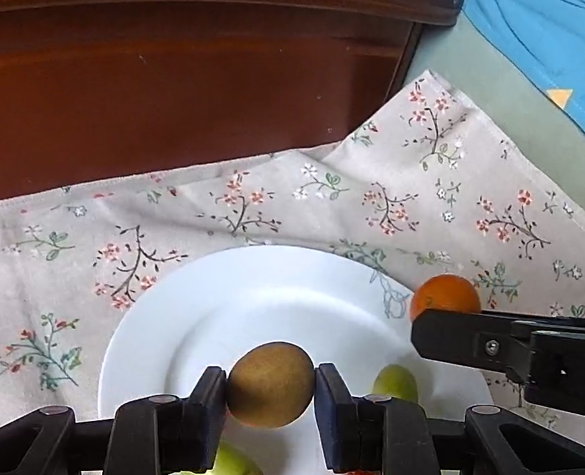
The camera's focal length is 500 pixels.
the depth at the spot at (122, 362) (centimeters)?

22.0 centimeters

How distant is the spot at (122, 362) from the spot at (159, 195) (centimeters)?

14.0 centimeters

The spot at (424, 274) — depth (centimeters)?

33.3 centimeters

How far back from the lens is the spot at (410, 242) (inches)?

14.5 inches

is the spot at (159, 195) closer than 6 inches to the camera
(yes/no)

No

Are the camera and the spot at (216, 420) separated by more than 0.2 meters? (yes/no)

No

